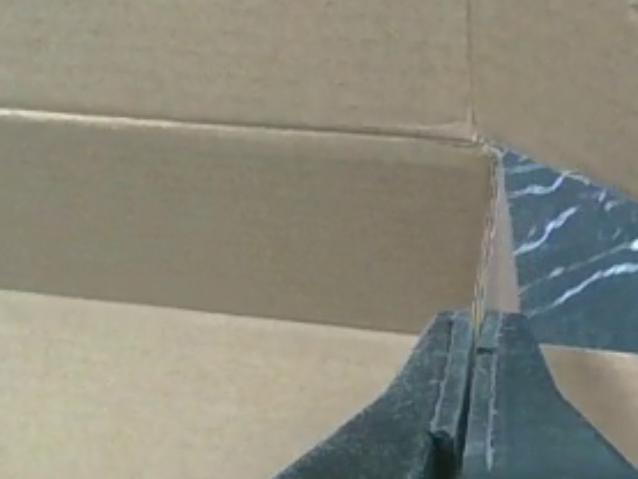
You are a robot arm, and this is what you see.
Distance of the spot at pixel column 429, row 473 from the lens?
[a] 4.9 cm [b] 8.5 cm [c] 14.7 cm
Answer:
b
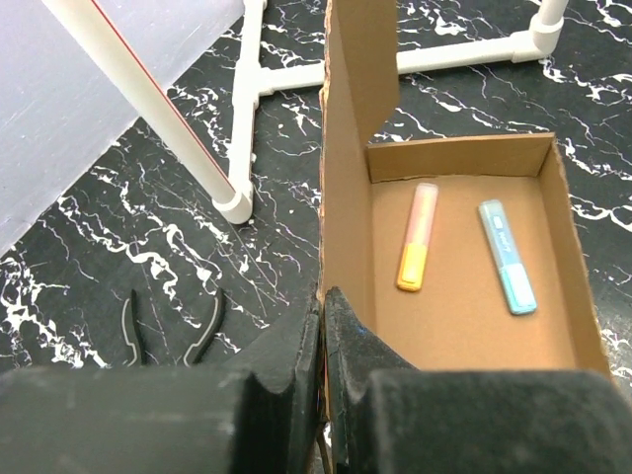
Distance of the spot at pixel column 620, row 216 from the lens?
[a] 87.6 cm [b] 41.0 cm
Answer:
b
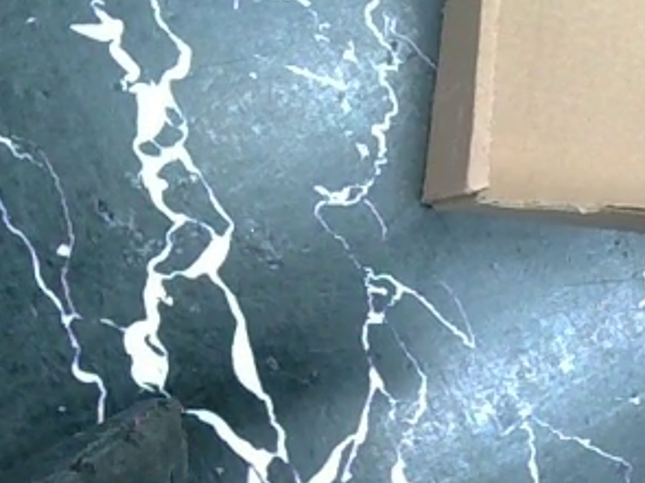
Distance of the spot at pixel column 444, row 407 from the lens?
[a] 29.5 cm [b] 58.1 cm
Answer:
a
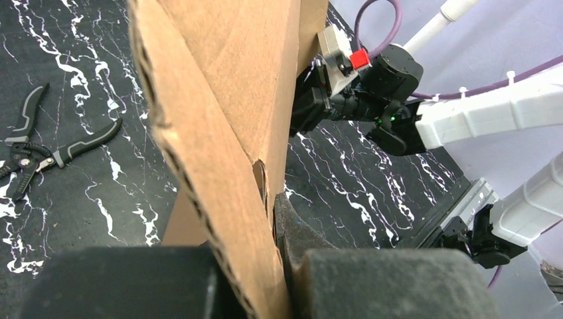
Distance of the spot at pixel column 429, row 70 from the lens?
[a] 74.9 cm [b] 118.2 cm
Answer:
a
